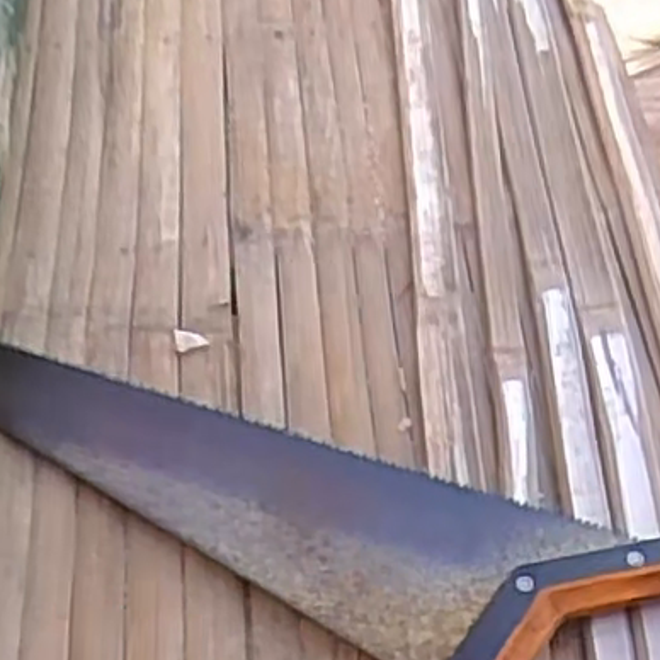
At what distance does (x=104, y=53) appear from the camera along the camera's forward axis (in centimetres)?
80.1

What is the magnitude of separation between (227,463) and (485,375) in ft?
0.496

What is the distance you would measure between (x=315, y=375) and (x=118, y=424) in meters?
0.112

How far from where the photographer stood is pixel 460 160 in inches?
28.69

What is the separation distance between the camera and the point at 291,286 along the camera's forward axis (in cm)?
66.0

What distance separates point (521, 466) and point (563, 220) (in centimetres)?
19.2

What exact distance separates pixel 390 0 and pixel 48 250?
1.066ft

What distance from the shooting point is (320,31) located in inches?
31.91

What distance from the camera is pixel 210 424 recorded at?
59.4 centimetres

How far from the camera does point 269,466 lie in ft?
1.872

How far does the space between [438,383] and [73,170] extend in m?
0.297

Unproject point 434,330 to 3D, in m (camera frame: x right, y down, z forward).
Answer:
(0.061, 0.001, 0.630)

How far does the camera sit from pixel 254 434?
0.587 metres

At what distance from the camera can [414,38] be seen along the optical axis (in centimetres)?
80.0

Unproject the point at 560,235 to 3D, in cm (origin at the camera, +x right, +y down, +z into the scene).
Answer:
(14.4, -5.8, 67.9)

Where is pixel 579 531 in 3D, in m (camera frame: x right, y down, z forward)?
(0.123, 0.100, 0.527)

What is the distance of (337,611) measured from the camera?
51.0cm
